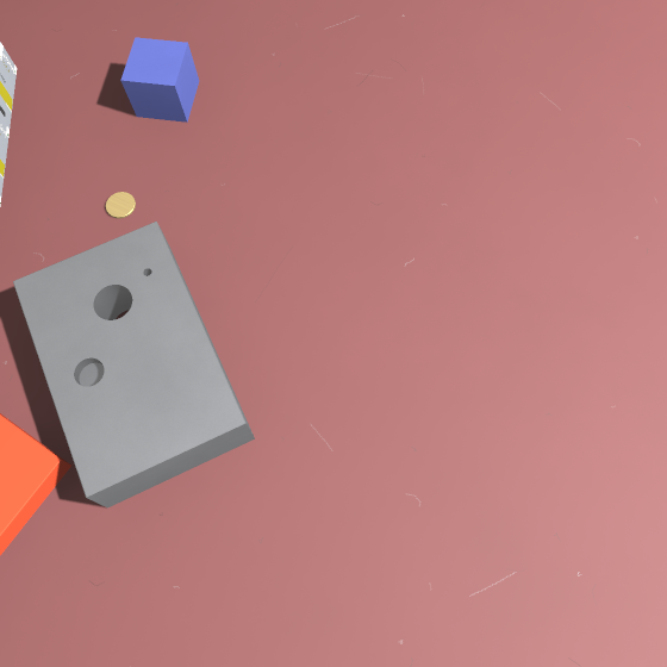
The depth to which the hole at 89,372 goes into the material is 7 millimetres.
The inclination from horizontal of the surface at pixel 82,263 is 0 deg.
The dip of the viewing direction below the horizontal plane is 68 deg.
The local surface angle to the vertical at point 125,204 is 89 deg.
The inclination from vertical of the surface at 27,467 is 90 deg.
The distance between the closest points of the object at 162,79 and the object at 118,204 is 59 millimetres.
